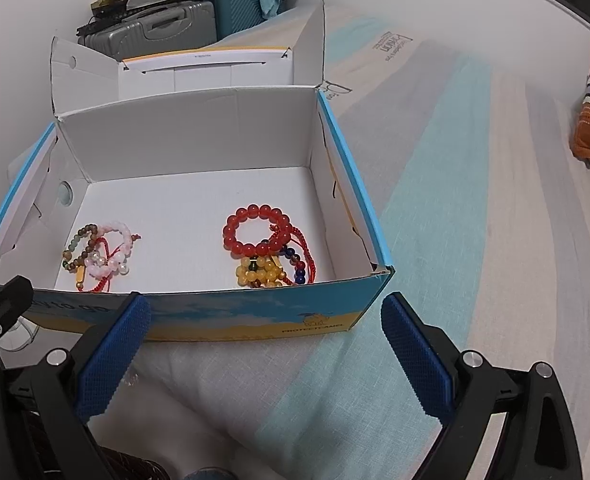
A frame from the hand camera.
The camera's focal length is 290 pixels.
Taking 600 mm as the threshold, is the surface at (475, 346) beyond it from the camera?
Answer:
No.
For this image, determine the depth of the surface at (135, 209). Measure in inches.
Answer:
12.8 in.
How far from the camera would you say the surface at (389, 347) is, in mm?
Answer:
254 mm.
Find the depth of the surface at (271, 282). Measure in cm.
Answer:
27.8 cm.
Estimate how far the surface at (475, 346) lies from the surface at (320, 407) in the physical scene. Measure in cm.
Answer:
17.1 cm.
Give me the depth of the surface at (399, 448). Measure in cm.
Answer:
19.7 cm.
